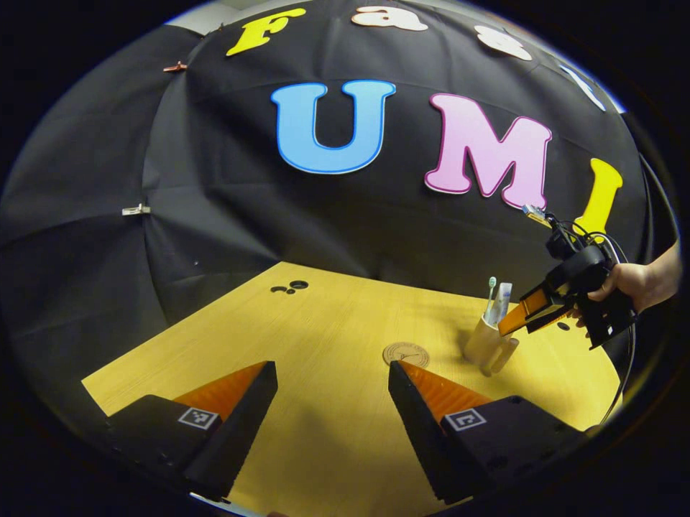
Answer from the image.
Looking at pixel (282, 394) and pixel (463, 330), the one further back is pixel (463, 330).
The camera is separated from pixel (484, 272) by 57.9 centimetres.
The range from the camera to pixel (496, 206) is 49.3 centimetres.
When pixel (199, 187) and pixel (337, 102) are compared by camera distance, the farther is pixel (199, 187).
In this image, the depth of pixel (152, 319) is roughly 54.8 centimetres.
